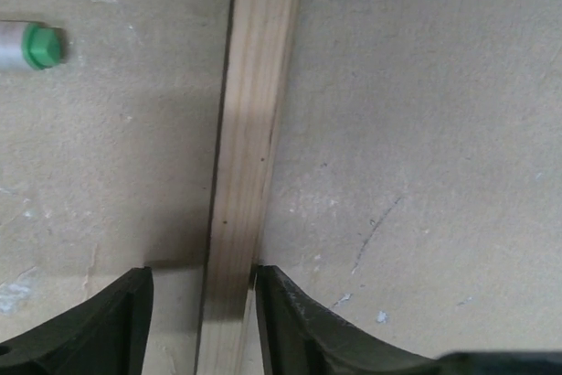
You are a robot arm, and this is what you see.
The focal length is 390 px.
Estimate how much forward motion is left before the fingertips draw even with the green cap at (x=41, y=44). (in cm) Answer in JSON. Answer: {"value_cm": 2.7}
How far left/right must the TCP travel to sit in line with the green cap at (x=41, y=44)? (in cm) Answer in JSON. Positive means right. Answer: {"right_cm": -4.4}
